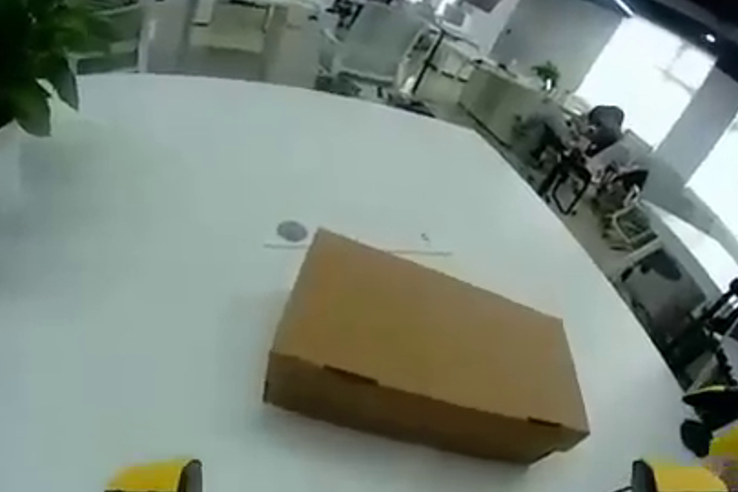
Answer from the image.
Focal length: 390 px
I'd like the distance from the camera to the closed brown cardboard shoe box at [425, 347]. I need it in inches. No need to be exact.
12 in
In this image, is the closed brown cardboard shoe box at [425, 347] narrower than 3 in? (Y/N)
N
